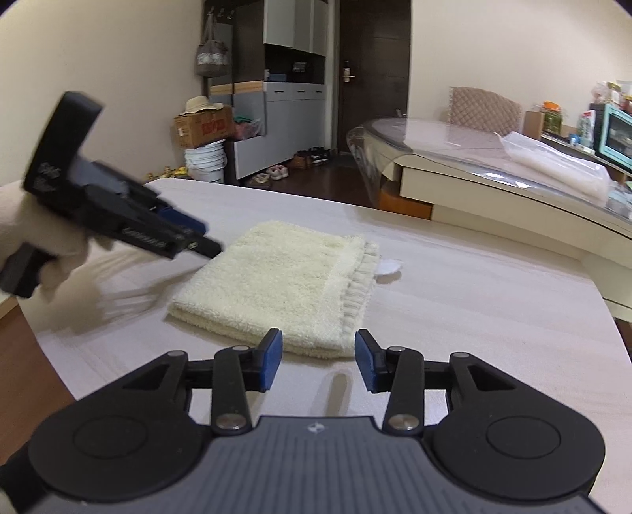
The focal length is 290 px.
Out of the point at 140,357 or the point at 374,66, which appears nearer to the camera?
the point at 140,357

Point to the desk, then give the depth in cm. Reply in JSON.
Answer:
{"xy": [474, 308], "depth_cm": 22.4}

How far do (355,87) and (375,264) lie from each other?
136.97 inches

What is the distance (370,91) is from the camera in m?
2.916

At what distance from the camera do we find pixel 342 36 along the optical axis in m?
2.684

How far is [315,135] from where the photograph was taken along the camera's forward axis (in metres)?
3.103

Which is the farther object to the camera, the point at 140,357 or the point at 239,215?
the point at 239,215

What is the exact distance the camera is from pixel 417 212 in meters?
0.386

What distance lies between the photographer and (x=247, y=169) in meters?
2.301

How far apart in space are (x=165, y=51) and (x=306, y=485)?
240.1 centimetres

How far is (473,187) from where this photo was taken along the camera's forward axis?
31.8cm

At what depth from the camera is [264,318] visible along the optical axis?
0.191 meters

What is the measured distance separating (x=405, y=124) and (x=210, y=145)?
67.41 inches

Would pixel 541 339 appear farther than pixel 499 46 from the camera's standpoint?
No

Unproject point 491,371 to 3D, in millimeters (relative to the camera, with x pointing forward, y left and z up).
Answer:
(73, -53, -31)

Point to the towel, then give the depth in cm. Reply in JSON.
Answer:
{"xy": [284, 285], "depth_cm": 22.3}

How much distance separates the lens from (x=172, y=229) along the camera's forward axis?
20.8 cm

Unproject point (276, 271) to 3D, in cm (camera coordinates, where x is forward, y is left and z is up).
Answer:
(23.8, 3.3, -0.3)

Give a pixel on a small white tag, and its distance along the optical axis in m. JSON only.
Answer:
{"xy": [389, 268], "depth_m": 0.267}

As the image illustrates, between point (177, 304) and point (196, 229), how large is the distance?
9.3cm
